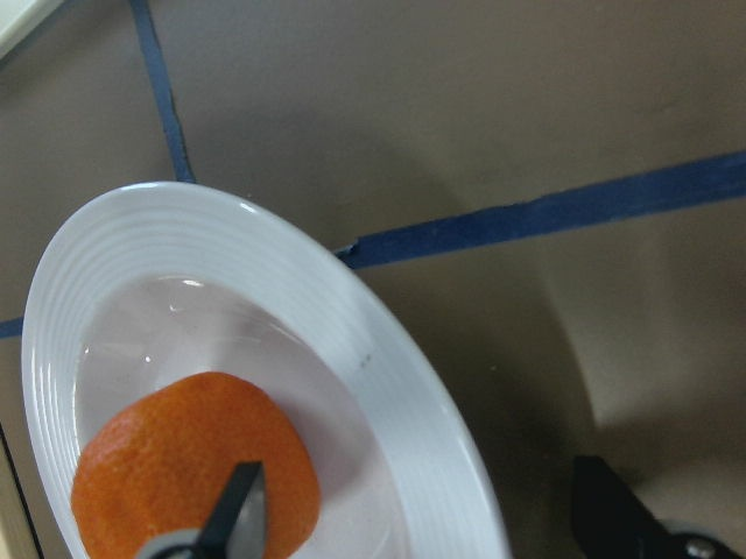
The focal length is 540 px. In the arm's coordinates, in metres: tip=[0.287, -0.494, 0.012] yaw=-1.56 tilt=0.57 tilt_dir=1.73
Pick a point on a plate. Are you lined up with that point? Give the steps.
Plate: pixel (167, 282)
Going straight down, the gripper lands at: (416, 478)
Error right in the picture ≈ -0.087 m
Error up in the picture ≈ 0.054 m
Picture right, in the arm's axes = (cos(yaw), sin(yaw)) = (cos(-1.56), sin(-1.56)) = (0.011, -1.000)
Picture up, in the arm's axes = (-sin(yaw), cos(yaw)) = (1.000, 0.011)
Move = error right * picture right + error up * picture up = -0.087 * (0.011, -1.000) + 0.054 * (1.000, 0.011) = (0.053, 0.088) m
Goal = tip + move = (0.287, -0.494) + (0.053, 0.088) = (0.340, -0.406) m
Distance to move = sqrt(0.053^2 + 0.088^2) = 0.103 m
Lined up (within 0.02 m)? 0.103 >= 0.02, so no
